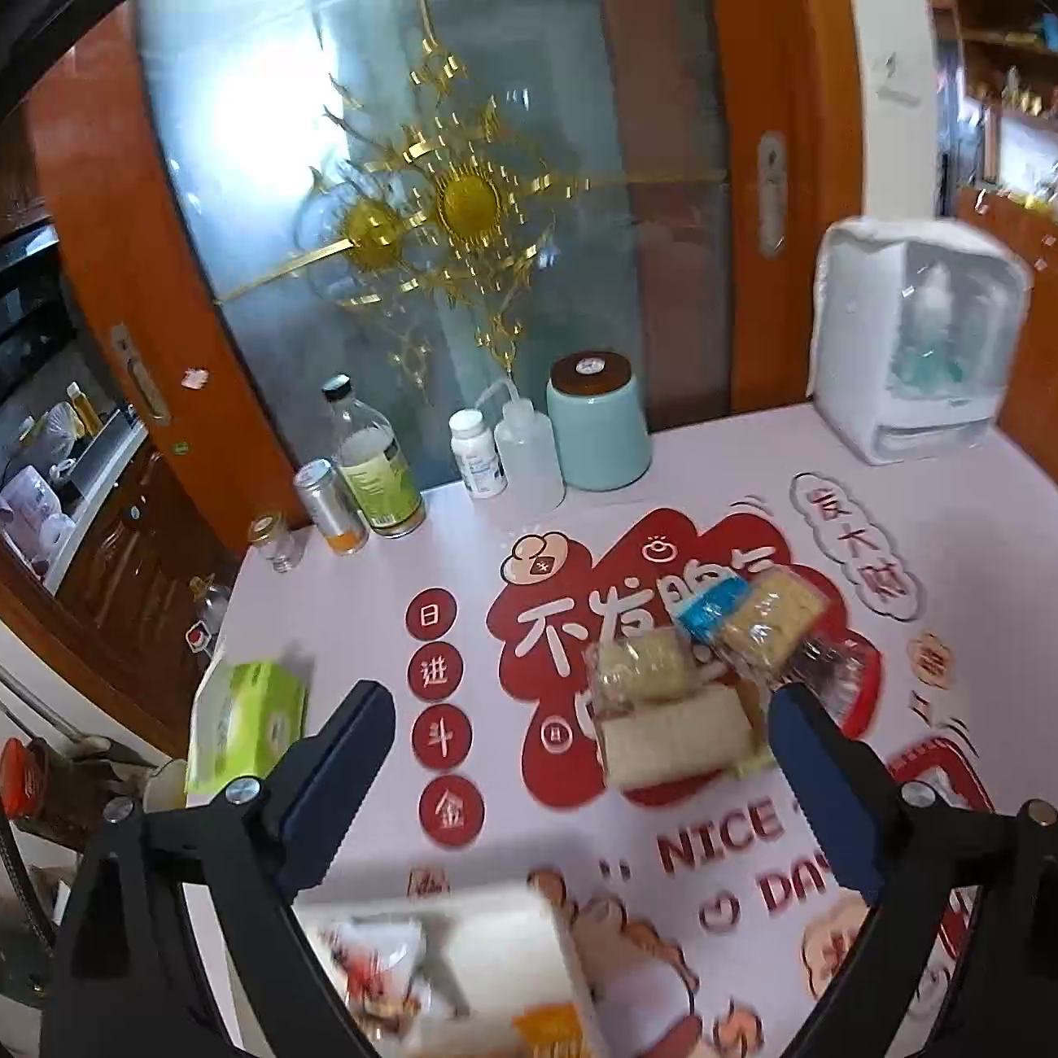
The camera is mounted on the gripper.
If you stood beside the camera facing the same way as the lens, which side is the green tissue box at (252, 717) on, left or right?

left

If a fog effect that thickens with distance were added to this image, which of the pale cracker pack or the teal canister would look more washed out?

the teal canister

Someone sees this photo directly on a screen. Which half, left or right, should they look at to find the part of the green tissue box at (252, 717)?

left

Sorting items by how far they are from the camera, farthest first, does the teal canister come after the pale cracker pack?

no

